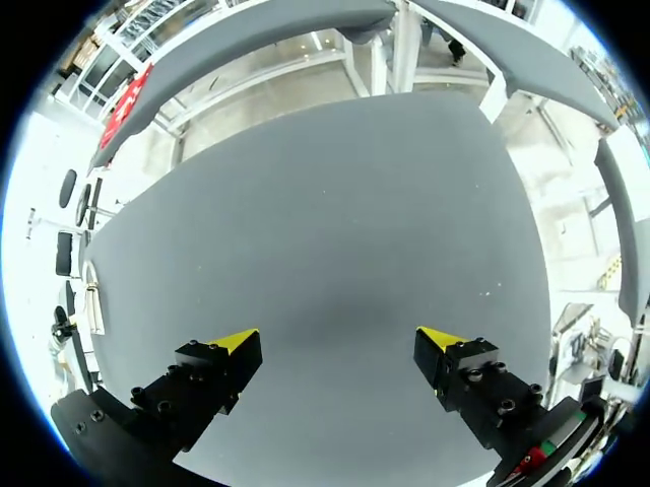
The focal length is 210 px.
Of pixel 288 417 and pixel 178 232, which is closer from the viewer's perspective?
pixel 288 417

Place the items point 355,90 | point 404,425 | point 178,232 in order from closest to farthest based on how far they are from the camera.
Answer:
point 404,425 < point 178,232 < point 355,90

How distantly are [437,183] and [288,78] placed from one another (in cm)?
168.1

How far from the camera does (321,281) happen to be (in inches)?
9.08

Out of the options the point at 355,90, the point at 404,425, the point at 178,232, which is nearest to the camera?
the point at 404,425

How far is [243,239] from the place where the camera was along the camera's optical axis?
0.251 meters

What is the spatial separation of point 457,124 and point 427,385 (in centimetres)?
35.0

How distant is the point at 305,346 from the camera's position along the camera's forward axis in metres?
0.223

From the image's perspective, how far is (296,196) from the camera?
0.249m

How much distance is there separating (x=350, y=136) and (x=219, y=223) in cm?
21.0

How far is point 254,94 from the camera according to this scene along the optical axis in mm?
1252

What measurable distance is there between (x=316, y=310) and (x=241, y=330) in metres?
0.102

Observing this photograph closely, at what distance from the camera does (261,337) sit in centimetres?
23.1

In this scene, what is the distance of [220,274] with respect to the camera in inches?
9.79

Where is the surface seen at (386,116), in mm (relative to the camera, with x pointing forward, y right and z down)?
(251, 69, -189)

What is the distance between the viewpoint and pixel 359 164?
245 mm

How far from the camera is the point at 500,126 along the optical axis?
227 millimetres

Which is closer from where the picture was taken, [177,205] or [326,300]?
[326,300]

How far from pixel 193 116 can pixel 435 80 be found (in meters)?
1.781

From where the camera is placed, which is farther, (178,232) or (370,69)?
(370,69)

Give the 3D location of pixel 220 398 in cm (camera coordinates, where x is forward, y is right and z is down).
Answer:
(6.2, -4.6, 5.9)

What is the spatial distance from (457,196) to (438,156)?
0.058 meters

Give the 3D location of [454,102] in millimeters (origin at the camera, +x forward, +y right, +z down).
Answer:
(243, 187, -236)
